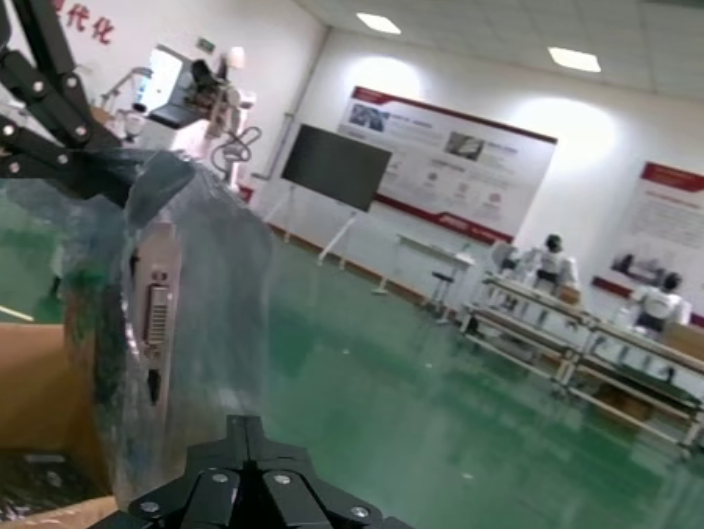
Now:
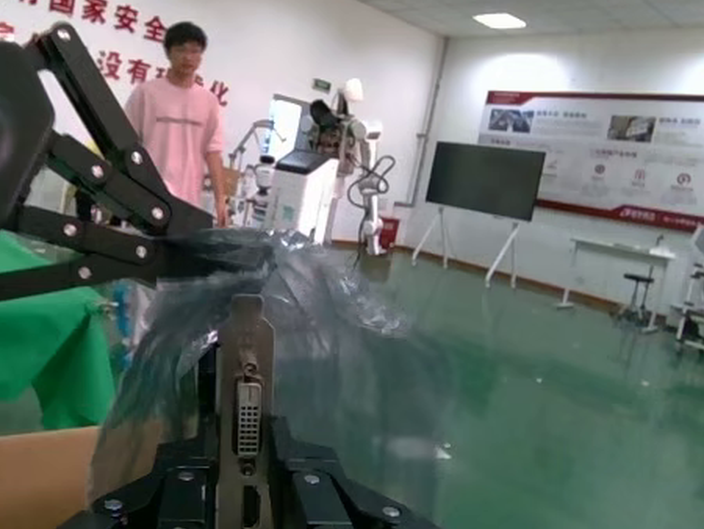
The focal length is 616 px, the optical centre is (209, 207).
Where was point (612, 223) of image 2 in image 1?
[432, 225]
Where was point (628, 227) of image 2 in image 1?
[444, 232]
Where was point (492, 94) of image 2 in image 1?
[357, 90]
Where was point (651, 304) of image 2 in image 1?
[448, 300]
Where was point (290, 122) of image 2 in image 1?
[168, 75]
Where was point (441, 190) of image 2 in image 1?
[297, 169]
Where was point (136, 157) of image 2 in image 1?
[71, 81]
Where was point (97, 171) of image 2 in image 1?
[38, 86]
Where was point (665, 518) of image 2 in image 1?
[419, 473]
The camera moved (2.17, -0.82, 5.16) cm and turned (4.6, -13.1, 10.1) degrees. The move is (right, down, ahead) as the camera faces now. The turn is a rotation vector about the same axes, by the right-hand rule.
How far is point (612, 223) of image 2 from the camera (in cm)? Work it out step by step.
In image 1: (432, 225)
Lens distortion: small
With the camera's turn undone = (432, 225) rotated by (-4.6, 13.1, -10.1) degrees = (614, 222)
Parallax in x = 614 - 612 = 2 px, too small to triangulate
Estimated depth ≈ 616.0 cm
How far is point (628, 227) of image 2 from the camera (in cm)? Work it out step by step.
In image 1: (444, 232)
Lens distortion: small
With the camera's turn undone = (444, 232) rotated by (-4.6, 13.1, -10.1) degrees = (631, 227)
Parallax in x = 631 - 628 = 3 px, too small to triangulate
Estimated depth ≈ 607.4 cm
